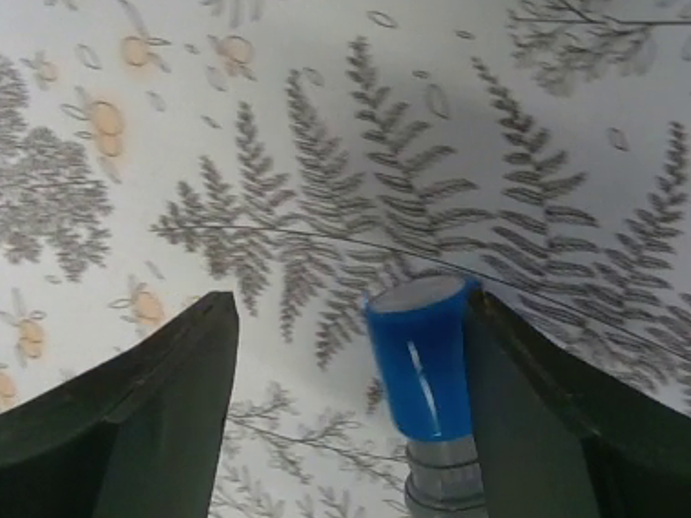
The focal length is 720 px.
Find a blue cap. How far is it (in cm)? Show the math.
Position in the image: (416, 318)
Opposite edges: (421, 278), (421, 440)
Span in pixels = 440 - 278 = 162 px
Actual span ≈ 3.8 cm
Distance from the camera = focal length * actual span / span in pixels = 720 * 3.8 / 162 = 16.9 cm
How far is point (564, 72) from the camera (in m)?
0.149
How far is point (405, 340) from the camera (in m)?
0.157
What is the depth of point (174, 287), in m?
0.219
